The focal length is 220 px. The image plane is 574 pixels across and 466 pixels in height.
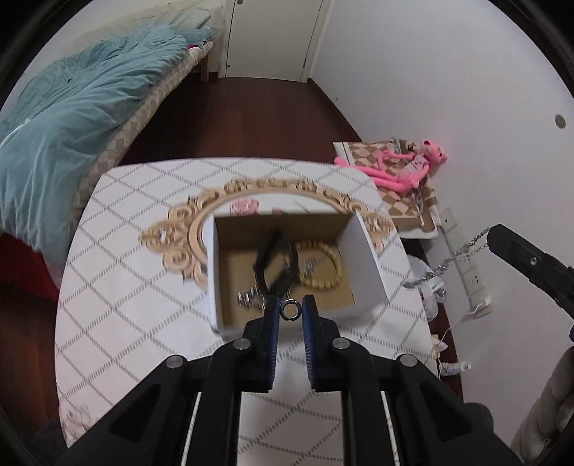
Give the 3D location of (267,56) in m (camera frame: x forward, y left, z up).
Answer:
(1.583, 0.210, 1.856)

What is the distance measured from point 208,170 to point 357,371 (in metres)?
0.38

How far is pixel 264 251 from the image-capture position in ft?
0.87

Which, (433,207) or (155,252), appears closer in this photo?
(155,252)

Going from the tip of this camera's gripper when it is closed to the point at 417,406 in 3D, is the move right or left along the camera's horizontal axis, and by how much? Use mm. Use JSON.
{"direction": "right", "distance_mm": 38}

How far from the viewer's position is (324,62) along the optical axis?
59.48 inches

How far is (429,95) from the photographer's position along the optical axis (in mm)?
650

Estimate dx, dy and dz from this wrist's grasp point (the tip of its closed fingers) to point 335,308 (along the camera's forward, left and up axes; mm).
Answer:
(140, -60, -48)

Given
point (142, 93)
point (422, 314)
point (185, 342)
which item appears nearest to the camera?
point (185, 342)

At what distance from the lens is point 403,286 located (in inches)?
12.23

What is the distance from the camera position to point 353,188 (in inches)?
15.89

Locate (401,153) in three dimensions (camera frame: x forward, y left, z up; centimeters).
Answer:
(85.1, -51.2, 41.2)

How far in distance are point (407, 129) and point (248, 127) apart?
3.032 ft

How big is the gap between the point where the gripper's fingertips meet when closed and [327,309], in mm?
154

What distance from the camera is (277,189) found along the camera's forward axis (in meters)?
0.36

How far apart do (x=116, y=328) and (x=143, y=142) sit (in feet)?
4.10

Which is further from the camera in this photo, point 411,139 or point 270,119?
point 270,119

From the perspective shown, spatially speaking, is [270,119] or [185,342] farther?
[270,119]

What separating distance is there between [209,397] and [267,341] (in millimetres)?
39

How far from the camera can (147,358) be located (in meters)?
0.19

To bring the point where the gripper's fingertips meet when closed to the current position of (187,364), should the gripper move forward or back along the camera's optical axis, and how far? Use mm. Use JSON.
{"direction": "back", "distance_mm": 62}

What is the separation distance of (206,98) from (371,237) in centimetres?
172.7

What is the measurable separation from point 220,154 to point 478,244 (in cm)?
123.0

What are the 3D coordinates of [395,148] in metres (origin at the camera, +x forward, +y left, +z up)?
(0.877, -0.499, 0.445)

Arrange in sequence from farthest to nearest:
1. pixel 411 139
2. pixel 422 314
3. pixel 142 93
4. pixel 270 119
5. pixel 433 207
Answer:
pixel 270 119, pixel 411 139, pixel 433 207, pixel 142 93, pixel 422 314

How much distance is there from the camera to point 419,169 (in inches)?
27.90

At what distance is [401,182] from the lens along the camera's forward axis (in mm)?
791
